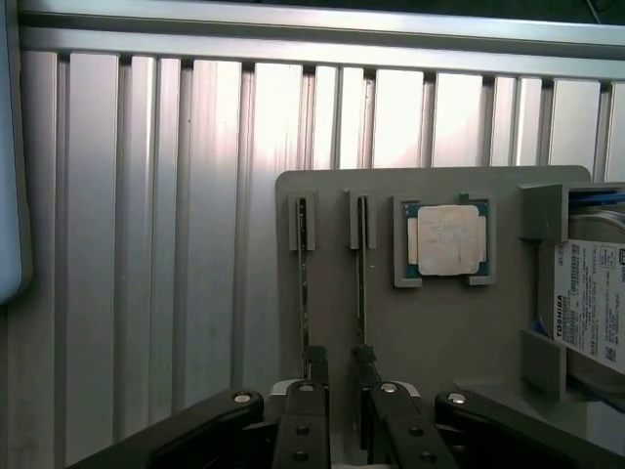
Q: Estimate how far from the lens point (432, 322) is. Reply in plain English.
A: It's 252 millimetres away.
Q: Using depth, how far is point (222, 349) from point (432, 322)? Reply in plain English.
A: ~141 millimetres
Q: What is the depth value of point (505, 81)? Reply in plain English.
A: Maybe 255 millimetres.
Q: Camera distance of point (404, 302)? Reply in plain English.
A: Roughly 251 millimetres.
Q: What distance is point (327, 213) from the camera at? Reply in plain English.
A: 248 millimetres, roughly.
Q: What's the straight distance from point (270, 63) over to point (505, 81)? Reply in plain English.
A: Approximately 157 millimetres.
Q: Report the depth value at point (248, 79). Reply in plain English.
A: Roughly 256 millimetres.
Q: distance camera point (270, 63)
Reply in plain English.
A: Around 251 millimetres.
